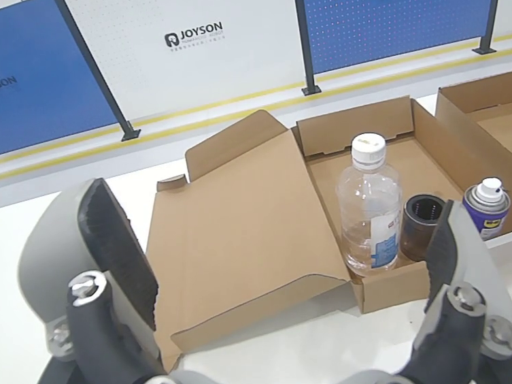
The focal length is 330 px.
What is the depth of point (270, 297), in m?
0.31
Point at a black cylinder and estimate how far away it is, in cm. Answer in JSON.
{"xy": [422, 213], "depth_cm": 38.7}
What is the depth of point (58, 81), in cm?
223.6
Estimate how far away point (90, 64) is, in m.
2.21
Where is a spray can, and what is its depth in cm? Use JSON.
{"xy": [485, 200], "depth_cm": 32.5}
